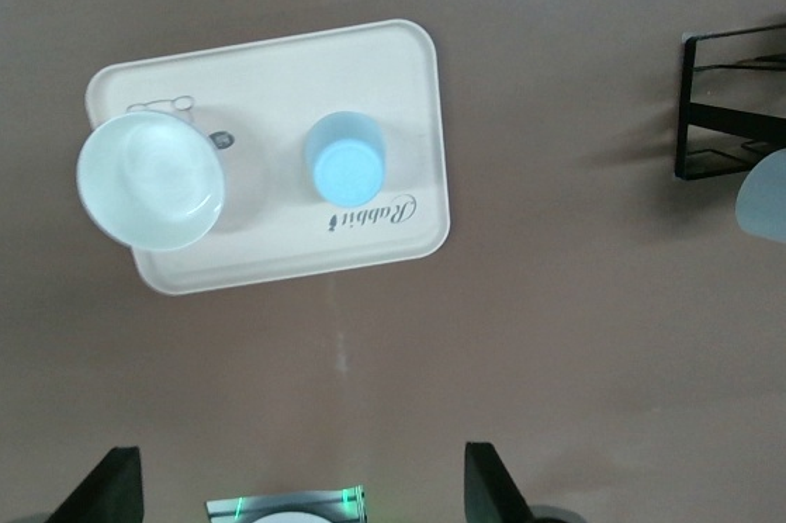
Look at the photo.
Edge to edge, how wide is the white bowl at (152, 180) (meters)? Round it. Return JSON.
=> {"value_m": 0.12}
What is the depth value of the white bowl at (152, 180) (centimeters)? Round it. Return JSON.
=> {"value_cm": 49}
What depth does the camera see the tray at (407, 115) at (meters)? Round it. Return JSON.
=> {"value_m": 0.50}
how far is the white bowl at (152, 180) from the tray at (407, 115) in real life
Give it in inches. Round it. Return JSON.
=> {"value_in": 9}
